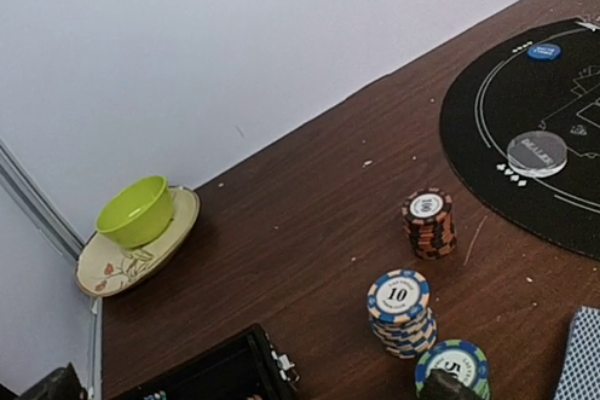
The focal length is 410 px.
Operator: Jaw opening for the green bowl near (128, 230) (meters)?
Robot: 0.096 m.
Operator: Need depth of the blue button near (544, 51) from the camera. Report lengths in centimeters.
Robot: 42.9 cm.
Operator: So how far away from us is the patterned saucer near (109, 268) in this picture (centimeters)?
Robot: 51.2 cm.
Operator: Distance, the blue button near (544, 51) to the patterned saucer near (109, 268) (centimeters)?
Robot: 66.1 cm.
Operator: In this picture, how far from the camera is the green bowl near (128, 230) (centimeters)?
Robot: 47.6 cm.
